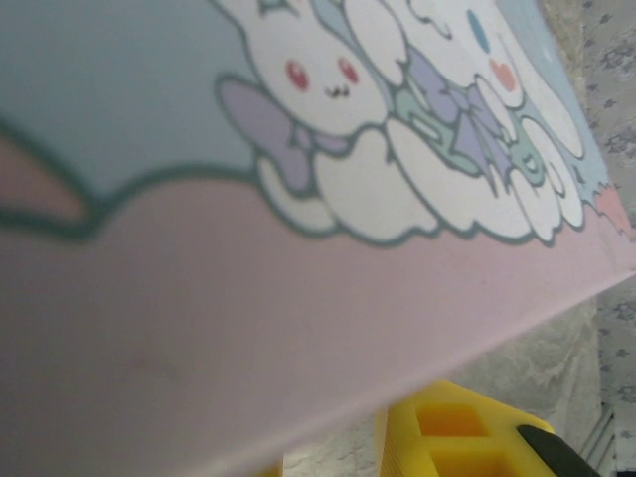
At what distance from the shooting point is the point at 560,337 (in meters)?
0.397

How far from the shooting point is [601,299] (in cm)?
54.7

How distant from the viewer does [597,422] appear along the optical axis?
495 millimetres

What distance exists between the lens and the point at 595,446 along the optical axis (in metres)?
0.470

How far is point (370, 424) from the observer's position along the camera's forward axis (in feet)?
0.620

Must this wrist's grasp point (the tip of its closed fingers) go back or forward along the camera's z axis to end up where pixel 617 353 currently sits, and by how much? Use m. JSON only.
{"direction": "forward", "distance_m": 0.445}

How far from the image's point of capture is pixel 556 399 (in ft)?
1.252

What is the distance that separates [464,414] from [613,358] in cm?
62.0

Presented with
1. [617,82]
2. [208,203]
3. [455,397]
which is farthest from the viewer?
[617,82]

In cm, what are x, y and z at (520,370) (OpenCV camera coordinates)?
(16.3, 10.9, 32.0)

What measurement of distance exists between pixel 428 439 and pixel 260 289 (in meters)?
0.043

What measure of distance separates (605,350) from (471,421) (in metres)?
0.617

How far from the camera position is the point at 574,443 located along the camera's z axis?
42.0cm

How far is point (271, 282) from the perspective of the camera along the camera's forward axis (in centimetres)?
3.2

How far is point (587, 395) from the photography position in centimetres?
46.3

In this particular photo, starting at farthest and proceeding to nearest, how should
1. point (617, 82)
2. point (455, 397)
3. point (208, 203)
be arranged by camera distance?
point (617, 82) > point (455, 397) > point (208, 203)

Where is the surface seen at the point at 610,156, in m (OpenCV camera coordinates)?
(0.402, -0.115, 0.538)

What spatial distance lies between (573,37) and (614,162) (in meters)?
0.187

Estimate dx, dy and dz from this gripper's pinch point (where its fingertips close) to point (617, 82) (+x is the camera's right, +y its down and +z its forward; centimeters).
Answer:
(40.2, -24.9, 43.5)

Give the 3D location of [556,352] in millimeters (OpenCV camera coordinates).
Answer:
(233, 113, 386)

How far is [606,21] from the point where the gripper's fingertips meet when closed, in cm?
67.7

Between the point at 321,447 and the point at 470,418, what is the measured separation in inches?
4.62

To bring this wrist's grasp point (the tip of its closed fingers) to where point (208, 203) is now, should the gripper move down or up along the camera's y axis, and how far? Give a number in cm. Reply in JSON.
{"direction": "up", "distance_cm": 3.8}

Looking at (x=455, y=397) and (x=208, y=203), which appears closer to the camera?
(x=208, y=203)

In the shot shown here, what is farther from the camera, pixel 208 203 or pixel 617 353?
pixel 617 353
